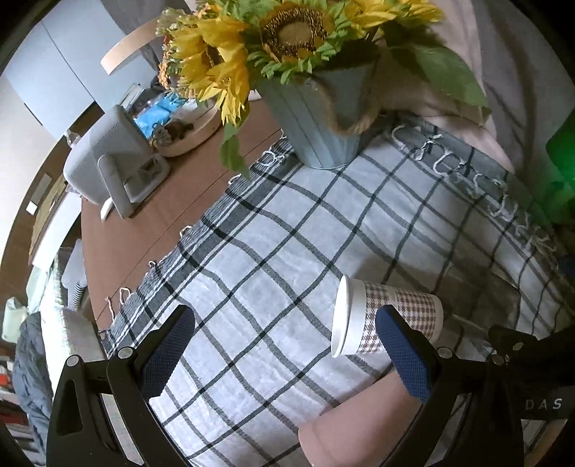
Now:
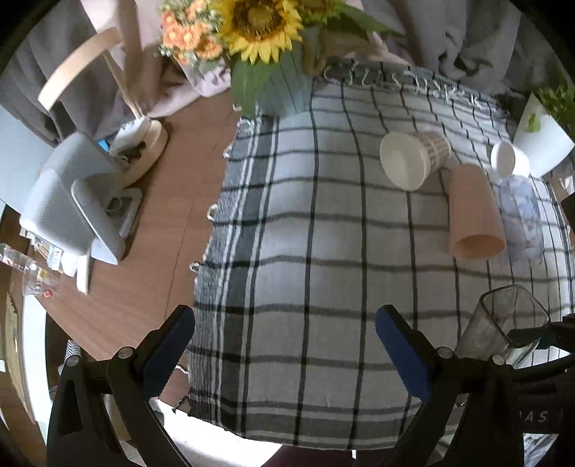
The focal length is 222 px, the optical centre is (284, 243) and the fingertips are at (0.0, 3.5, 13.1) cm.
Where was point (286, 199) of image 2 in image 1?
[227, 264]
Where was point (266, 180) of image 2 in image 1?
[230, 233]
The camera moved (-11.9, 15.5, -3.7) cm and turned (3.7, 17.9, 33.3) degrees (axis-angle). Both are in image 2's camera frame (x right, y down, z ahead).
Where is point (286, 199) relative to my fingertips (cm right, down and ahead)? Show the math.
Same point in image 1: (227, 264)
Lens distortion: small
Corrected for the turn = (227, 264) rotated by (-3.7, -17.9, -33.3) degrees = (177, 335)
Disparity in y = 335 - 199 = 136 px
Pixels from centre = 335 - 243 = 92 px
Depth = (focal length × move down - pixels from centre × move ahead) / disparity = (222 × 15.5 - 92 × (-3.7)) / 136 = (3441 - (-340.4)) / 136 = 3781.4 / 136 = 27.8 cm
Right of the camera ≈ 0.3 cm
Down from the camera ≈ -5.7 cm
From the fingertips = (right, down, depth) - fingertips = (0.3, -5.7, 27.8) - (0.0, 3.5, 13.1) = (0.3, -9.2, 14.7) cm
Between the fingers? no
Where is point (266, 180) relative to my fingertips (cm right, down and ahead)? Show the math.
Same point in image 1: (230, 233)
Lens distortion: small
Corrected for the turn = (230, 233) rotated by (-3.7, -17.9, -33.3) degrees = (160, 304)
Disparity in y = 304 - 180 = 124 px
Pixels from centre = 304 - 243 = 61 px
Depth = (focal length × move down - pixels from centre × move ahead) / disparity = (222 × 15.5 - 61 × (-3.7)) / 124 = (3441 - (-225.7)) / 124 = 3666.7 / 124 = 29.6 cm
Right of the camera ≈ -2.6 cm
Down from the camera ≈ -8.7 cm
From the fingertips = (right, down, depth) - fingertips = (-2.6, -8.7, 29.6) - (0.0, 3.5, 13.1) = (-2.6, -12.2, 16.5) cm
Between the fingers? no
